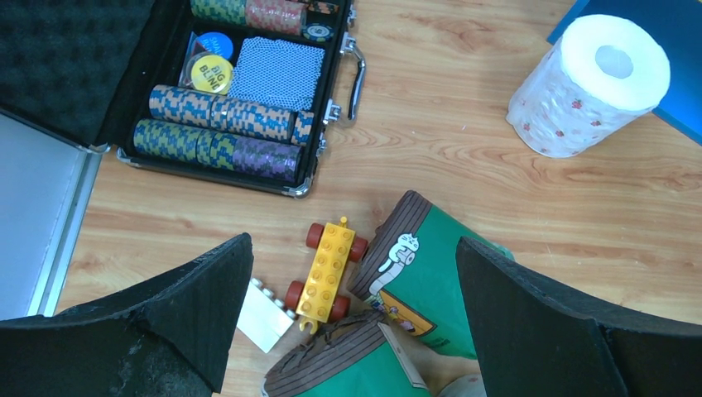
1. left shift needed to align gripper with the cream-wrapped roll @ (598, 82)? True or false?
False.
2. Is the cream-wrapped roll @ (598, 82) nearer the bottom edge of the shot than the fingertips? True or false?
False.
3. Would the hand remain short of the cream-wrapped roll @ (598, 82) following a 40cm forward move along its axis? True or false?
False.
